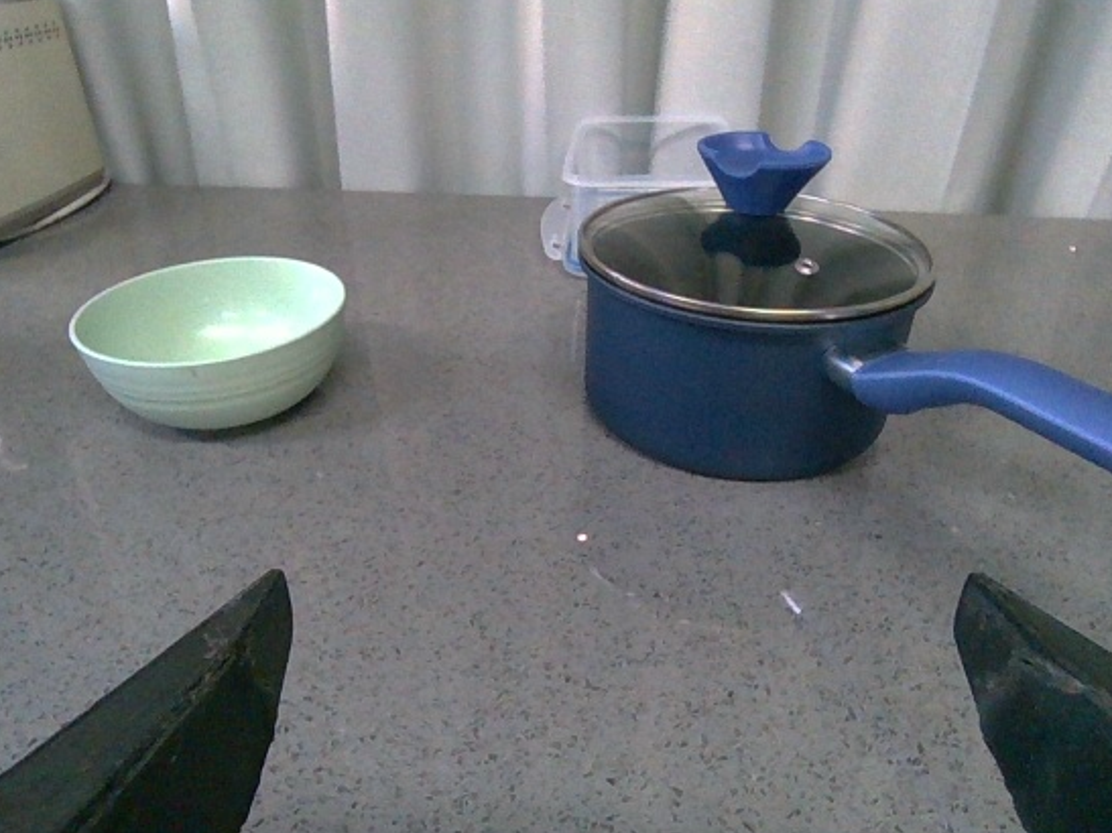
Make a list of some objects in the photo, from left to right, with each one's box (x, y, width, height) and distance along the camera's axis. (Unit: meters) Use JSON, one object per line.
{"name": "light green bowl", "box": [69, 256, 277, 173], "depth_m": 0.466}
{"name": "clear plastic container", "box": [541, 116, 187, 160], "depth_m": 0.734}

